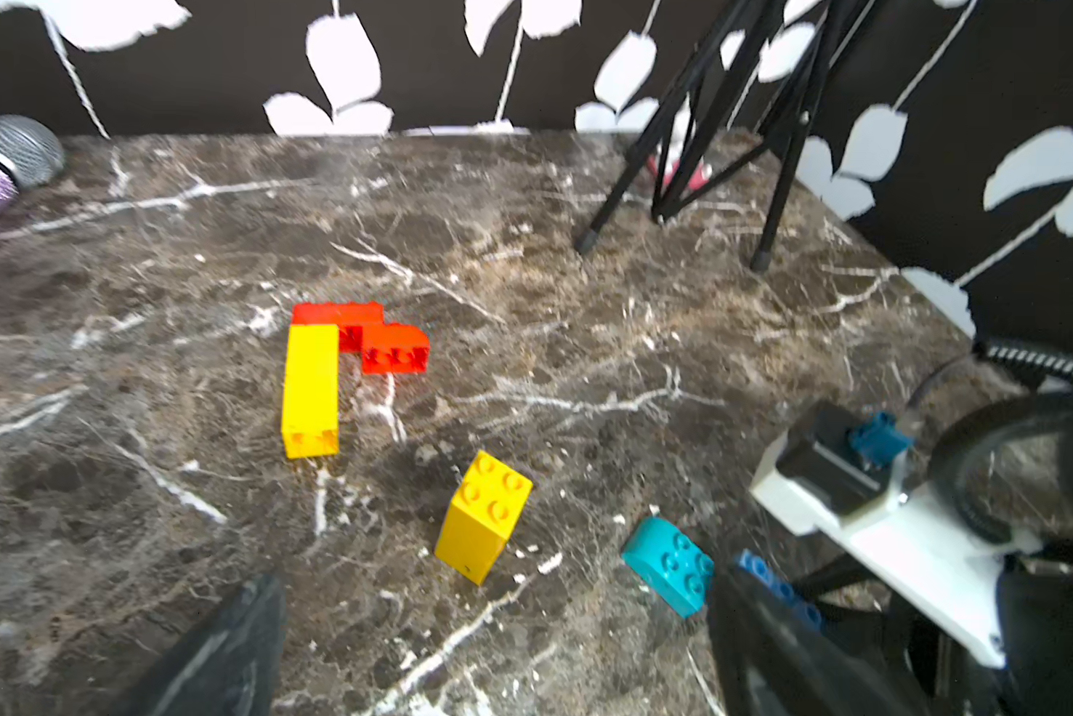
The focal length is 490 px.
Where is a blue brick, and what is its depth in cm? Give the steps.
Pixel: (663, 557)
Endpoints: (651, 586), (692, 543)
Span in the image = √((692 - 651)² + (586 - 543)²) = 59 px
True span ≈ 3.6 cm
Distance from the camera = focal length × true span / span in the image = 490 × 3.6 / 59 = 29.9 cm
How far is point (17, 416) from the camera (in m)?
0.30
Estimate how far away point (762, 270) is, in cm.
53.8
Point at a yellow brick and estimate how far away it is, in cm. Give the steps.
Pixel: (489, 499)
Endpoints: (450, 501), (510, 534)
Span in the image = √((510 - 450)² + (534 - 501)²) = 68 px
True span ≈ 3.2 cm
Distance from the camera = focal length × true span / span in the image = 490 × 3.2 / 68 = 23.1 cm
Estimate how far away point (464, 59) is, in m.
0.57
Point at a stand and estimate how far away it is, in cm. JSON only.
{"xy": [760, 15], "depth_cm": 40.2}
